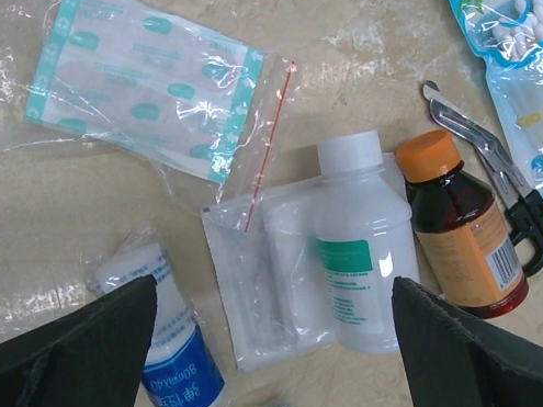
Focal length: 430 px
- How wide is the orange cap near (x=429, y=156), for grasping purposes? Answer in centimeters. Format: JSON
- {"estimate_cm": 2.8}
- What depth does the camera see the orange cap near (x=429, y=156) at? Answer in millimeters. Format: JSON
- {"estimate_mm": 208}
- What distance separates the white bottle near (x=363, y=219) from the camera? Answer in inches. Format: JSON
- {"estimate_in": 7.3}
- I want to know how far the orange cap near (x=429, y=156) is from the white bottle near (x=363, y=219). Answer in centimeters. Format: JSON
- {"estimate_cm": 5.3}
